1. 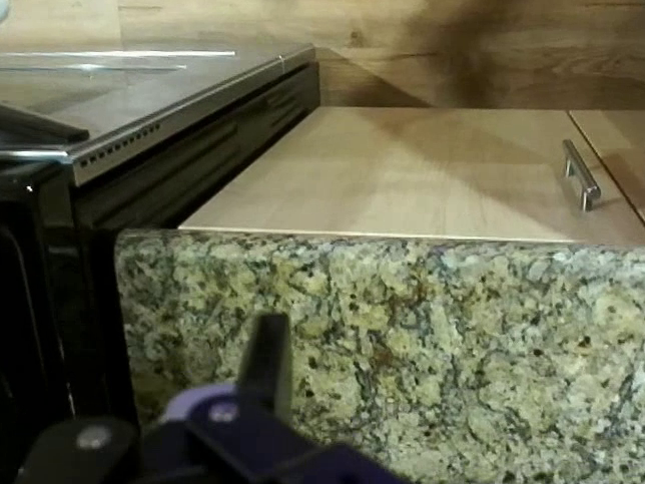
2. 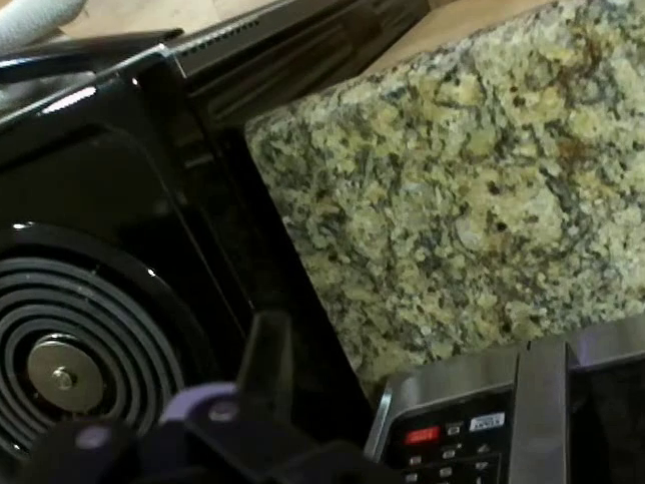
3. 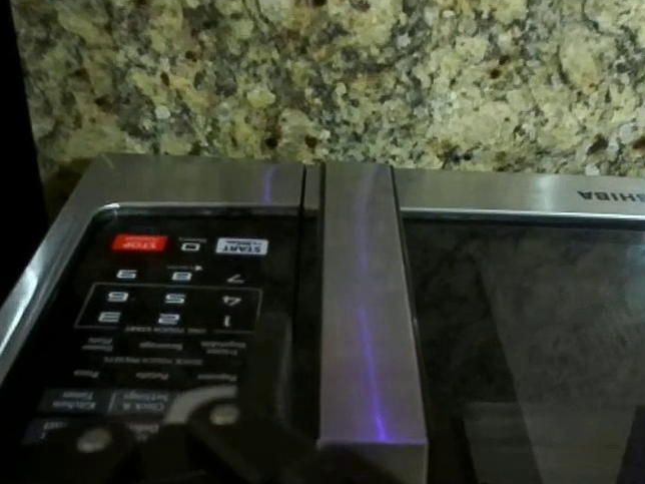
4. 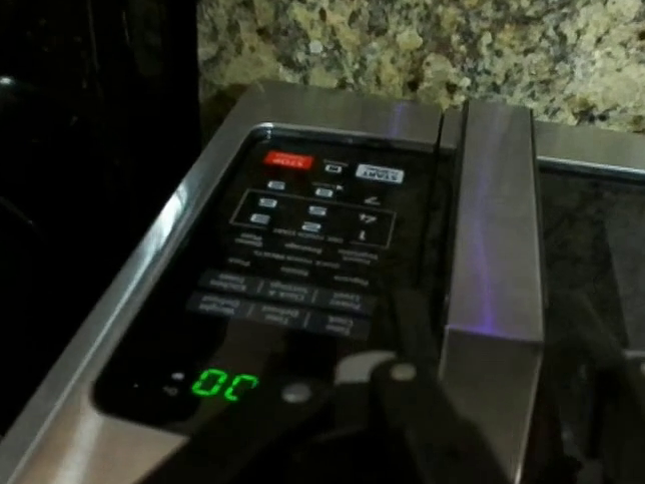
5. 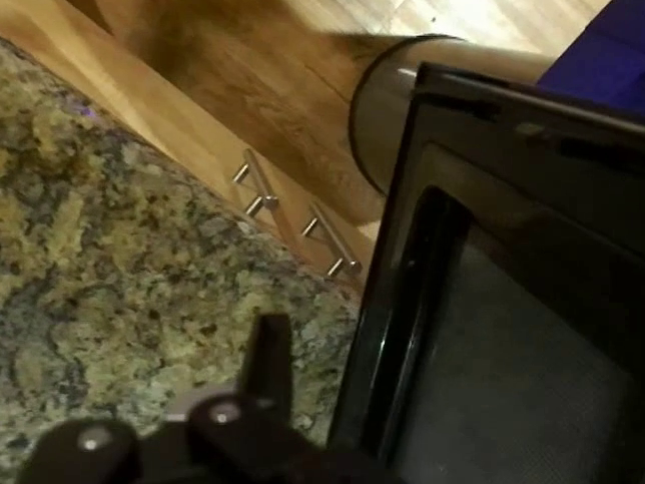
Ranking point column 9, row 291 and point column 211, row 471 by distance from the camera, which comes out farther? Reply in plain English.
Point column 9, row 291, by depth.
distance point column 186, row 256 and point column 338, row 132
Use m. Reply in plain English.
The distance is about 0.849 m.
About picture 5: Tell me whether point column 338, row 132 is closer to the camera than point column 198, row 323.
No.
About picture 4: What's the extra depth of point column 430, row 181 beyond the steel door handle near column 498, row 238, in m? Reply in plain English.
I'd say 0.103 m.
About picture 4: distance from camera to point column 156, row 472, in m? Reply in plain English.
The depth is 0.099 m.
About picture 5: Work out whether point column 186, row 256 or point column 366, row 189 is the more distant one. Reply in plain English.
Farther: point column 366, row 189
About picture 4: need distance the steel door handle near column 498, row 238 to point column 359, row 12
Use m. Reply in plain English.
Looks like 0.212 m.
